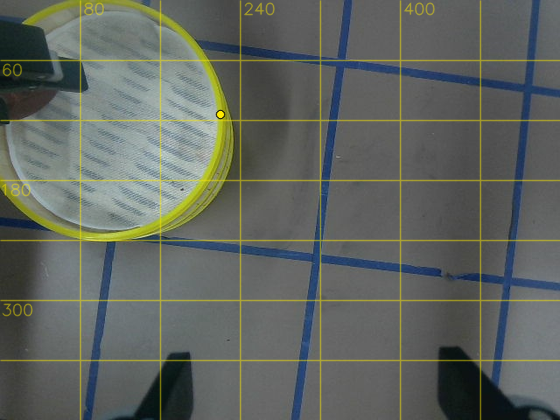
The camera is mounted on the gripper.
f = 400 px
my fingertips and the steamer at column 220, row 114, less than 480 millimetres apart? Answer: yes
